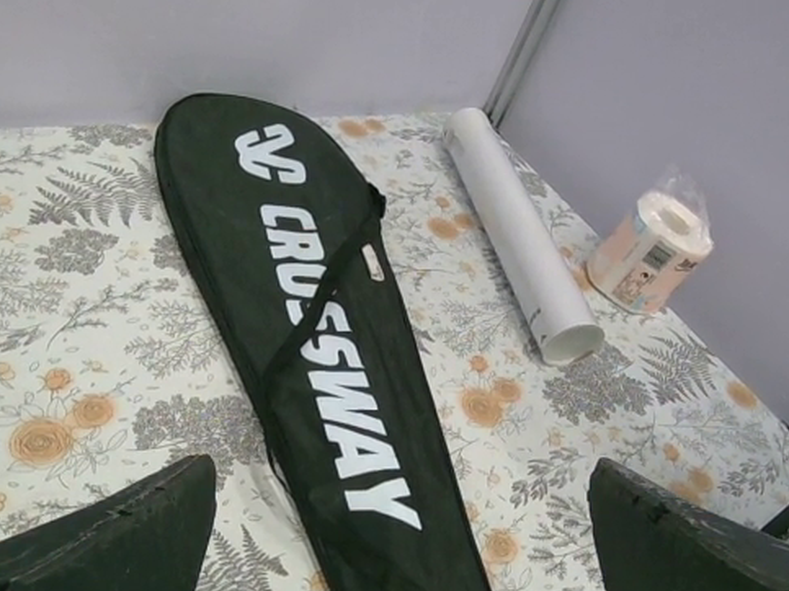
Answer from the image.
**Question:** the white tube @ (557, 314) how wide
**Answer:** 0.060 meters

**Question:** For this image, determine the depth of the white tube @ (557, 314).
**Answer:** 0.645 meters

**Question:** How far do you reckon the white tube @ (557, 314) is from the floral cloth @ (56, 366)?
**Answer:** 0.455 meters

